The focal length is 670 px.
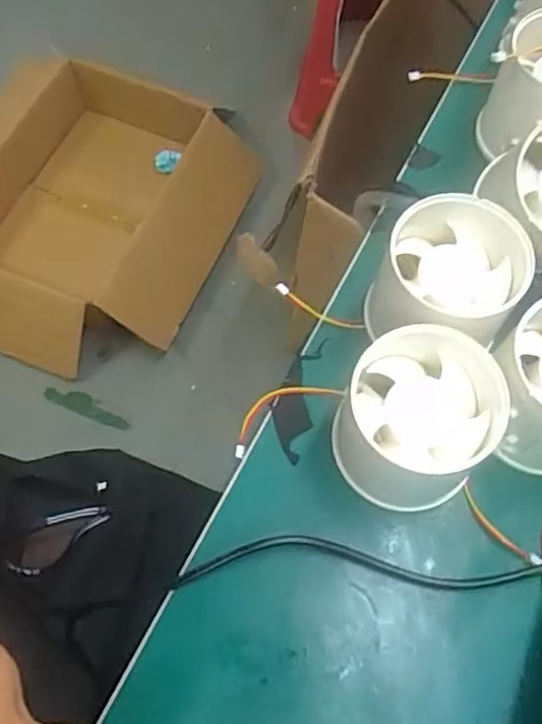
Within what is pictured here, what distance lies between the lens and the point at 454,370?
0.232 m

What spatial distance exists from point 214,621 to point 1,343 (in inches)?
35.87

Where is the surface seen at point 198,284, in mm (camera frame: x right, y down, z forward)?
(-109, -118, 1015)

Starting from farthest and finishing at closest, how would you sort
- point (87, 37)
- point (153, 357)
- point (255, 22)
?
point (87, 37) → point (255, 22) → point (153, 357)

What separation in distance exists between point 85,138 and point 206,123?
242mm

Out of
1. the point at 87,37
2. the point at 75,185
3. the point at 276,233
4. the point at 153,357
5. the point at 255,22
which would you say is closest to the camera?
the point at 276,233

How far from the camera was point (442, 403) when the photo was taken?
228 mm

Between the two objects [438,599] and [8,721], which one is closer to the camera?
[8,721]

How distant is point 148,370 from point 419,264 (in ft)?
2.747

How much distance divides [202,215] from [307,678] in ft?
2.922

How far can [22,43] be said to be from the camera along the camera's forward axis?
61.84 inches

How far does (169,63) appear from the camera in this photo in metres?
1.513

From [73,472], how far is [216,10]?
3.915 ft

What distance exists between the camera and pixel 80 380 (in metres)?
1.042

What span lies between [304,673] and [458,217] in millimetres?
175

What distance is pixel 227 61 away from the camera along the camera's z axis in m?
1.433

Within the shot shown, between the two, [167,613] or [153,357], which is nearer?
[167,613]

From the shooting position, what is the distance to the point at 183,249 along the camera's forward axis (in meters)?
1.033

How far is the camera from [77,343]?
1.028 m

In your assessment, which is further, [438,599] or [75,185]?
[75,185]

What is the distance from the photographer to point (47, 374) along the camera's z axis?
1.039 meters

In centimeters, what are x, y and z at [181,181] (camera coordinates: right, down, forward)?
(-14.9, -30.1, 111.6)

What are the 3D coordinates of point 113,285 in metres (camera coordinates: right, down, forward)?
(-0.245, -0.120, 1.045)
